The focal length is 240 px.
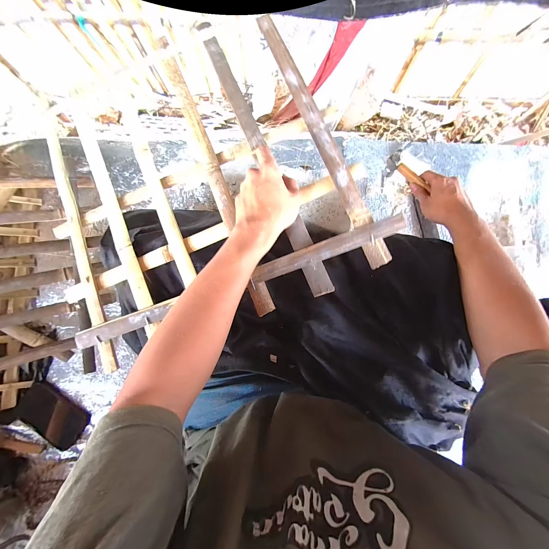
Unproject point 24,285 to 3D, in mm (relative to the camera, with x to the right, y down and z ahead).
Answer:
(-563, 25, 536)

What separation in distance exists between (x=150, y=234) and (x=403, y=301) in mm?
440

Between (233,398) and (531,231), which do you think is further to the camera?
(531,231)

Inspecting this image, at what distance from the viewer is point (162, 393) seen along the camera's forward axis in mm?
242

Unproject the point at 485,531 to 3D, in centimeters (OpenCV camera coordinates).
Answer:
(16.2, 19.8, 18.2)

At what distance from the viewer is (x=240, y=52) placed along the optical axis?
1089mm

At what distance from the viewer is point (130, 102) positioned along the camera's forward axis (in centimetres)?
139.4

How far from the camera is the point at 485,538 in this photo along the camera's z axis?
0.179 metres

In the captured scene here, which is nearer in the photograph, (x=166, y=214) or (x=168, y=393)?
(x=168, y=393)

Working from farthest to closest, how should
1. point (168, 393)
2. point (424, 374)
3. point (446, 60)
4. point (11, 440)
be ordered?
point (446, 60)
point (11, 440)
point (424, 374)
point (168, 393)

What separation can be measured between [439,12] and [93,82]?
171.1 cm

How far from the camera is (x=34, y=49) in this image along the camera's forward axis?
115.5cm

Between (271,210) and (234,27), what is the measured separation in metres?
1.228

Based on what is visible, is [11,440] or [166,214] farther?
[11,440]

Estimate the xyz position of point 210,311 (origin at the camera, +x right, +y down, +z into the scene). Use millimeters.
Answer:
(-74, 43, 273)

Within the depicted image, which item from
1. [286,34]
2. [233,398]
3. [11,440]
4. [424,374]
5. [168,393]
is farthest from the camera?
[286,34]

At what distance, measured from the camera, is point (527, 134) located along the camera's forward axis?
43.19 inches

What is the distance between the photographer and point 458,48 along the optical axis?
3.280 feet

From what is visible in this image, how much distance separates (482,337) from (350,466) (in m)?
0.249

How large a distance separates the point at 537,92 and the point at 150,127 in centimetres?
185.7

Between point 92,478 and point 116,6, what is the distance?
1529mm

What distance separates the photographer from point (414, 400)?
37.6cm

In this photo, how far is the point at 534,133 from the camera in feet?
3.564
